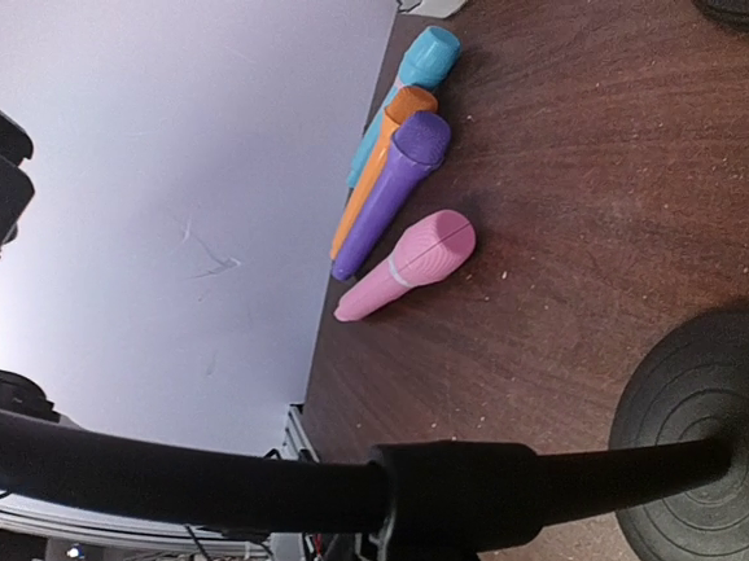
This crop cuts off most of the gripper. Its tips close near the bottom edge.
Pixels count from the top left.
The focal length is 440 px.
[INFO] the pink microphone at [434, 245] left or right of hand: right
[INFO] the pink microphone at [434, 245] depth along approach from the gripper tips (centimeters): 21.7
